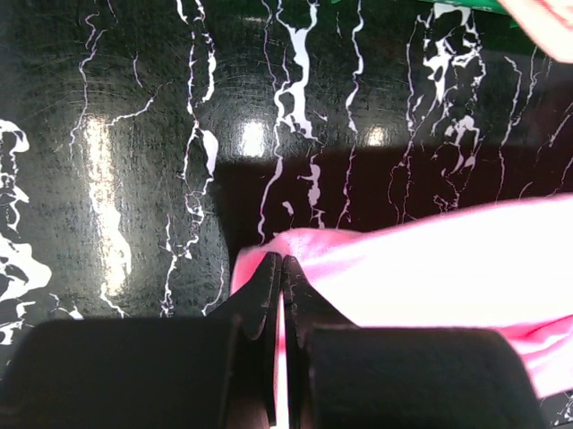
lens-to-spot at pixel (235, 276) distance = 0.241 metres
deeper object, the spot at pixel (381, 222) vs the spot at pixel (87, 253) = the spot at pixel (381, 222)
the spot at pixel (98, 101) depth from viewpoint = 0.183 metres
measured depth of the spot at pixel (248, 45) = 0.193 metres
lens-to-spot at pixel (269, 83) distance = 0.203 metres
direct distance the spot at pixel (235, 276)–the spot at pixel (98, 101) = 0.134 metres
